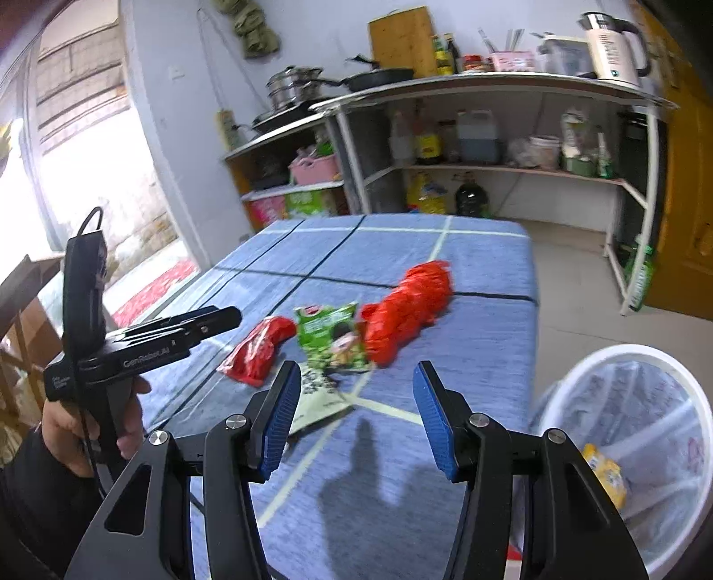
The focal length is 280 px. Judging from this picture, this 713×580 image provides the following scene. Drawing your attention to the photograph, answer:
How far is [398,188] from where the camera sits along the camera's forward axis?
1.180 metres

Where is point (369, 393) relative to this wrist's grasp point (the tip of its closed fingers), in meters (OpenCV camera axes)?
(0.011, 0.041, 0.088)

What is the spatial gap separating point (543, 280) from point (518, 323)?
2.744ft

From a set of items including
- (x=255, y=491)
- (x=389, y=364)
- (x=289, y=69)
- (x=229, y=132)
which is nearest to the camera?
(x=255, y=491)

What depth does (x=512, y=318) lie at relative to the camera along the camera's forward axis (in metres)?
0.236

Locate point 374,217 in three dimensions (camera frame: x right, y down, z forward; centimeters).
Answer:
(3.8, -15.8, 50.9)

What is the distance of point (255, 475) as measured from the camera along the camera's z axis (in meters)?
0.062

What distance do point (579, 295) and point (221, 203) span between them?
1.618 m

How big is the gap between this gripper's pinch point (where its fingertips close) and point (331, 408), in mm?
84

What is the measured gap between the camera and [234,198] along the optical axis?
1.253 meters

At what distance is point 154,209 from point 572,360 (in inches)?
167.98

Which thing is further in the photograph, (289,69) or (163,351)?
(289,69)

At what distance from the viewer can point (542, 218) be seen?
97.9 cm

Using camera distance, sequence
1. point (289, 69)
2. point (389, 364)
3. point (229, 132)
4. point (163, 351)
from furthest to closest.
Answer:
1. point (229, 132)
2. point (289, 69)
3. point (389, 364)
4. point (163, 351)

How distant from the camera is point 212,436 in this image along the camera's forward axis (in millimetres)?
65

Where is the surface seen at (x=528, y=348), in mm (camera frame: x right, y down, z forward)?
(152, 42, 204)

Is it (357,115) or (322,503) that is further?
(357,115)

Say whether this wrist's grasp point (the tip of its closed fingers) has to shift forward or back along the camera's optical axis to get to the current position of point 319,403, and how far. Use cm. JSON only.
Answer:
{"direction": "forward", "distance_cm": 7.1}

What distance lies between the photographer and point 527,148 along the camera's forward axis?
2.369 feet

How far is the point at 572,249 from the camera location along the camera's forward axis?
0.935 metres

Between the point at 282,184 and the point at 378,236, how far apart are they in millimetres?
916

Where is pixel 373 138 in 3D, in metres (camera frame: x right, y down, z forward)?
(0.074, -0.643, 0.955)

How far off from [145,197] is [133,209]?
0.765 ft

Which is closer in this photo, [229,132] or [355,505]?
[355,505]

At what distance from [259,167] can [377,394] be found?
1.337m

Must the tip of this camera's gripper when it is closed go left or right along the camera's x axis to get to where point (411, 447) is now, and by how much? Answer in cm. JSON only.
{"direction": "right", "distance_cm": 3.9}

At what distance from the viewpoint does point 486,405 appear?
0.178m
